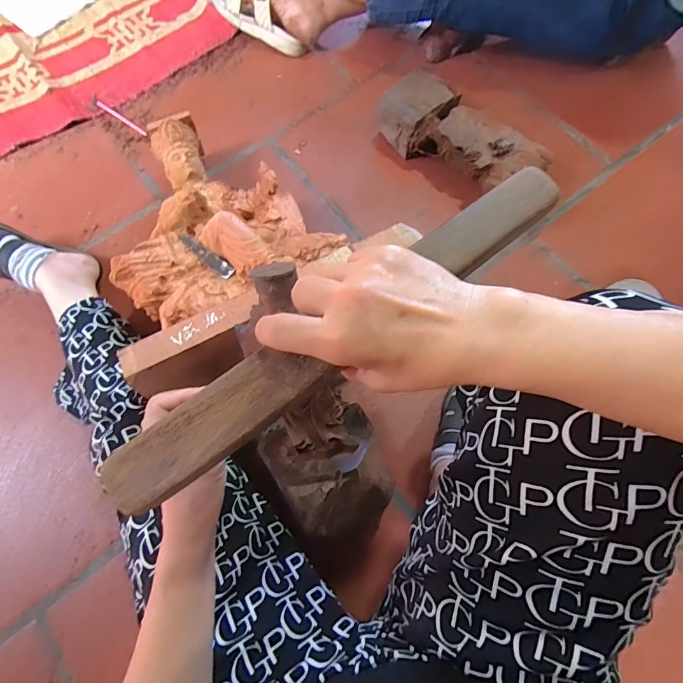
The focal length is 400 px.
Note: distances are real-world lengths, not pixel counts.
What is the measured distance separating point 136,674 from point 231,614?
111 millimetres

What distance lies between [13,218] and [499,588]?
1.012m

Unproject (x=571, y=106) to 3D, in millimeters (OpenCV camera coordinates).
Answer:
(509, -522, 901)

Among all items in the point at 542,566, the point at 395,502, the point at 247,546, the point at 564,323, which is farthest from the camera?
the point at 395,502

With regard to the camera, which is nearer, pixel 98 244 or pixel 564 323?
pixel 564 323

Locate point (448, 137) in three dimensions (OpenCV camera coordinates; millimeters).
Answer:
(196, -377, 742)

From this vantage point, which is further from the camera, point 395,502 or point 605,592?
point 395,502

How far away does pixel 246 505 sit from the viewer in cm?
49.5

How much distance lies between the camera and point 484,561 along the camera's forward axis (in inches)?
11.62

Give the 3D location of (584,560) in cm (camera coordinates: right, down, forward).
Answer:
(15.9, 14.4, 26.6)

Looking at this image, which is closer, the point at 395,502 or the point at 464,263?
the point at 464,263

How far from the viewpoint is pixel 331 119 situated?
88.3cm

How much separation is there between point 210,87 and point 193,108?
7.2cm

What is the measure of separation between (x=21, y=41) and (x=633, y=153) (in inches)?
55.94

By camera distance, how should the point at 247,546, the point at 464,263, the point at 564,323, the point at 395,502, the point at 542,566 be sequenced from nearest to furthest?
the point at 564,323, the point at 464,263, the point at 542,566, the point at 247,546, the point at 395,502

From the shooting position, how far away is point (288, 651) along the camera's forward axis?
0.382 metres

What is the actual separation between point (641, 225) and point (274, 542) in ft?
2.963

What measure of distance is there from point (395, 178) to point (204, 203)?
1.332ft

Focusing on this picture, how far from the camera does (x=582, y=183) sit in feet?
2.652

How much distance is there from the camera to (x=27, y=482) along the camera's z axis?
0.624m

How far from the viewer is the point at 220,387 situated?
23.6 centimetres

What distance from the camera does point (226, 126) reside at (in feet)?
2.870

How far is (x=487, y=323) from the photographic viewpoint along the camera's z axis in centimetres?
20.2
